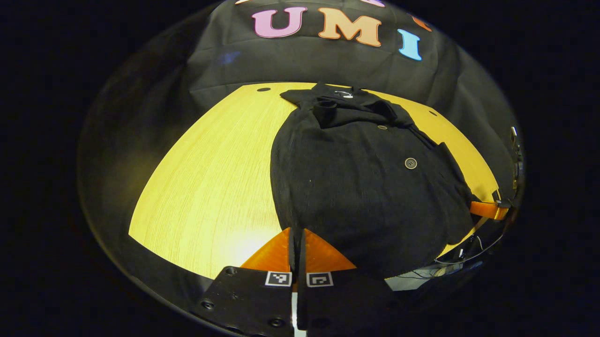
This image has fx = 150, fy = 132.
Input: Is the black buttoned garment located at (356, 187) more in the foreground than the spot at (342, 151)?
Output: yes
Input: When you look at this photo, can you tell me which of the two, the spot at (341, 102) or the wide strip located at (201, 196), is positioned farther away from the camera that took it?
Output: the spot at (341, 102)
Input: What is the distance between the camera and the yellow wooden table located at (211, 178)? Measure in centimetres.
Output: 17.9 centimeters
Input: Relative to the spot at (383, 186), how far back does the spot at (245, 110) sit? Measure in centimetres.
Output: 17.1 centimeters
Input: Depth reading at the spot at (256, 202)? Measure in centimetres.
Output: 15.8 centimeters
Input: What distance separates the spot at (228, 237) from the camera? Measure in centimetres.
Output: 12.6 centimeters
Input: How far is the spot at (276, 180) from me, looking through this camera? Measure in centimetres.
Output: 17.6 centimeters
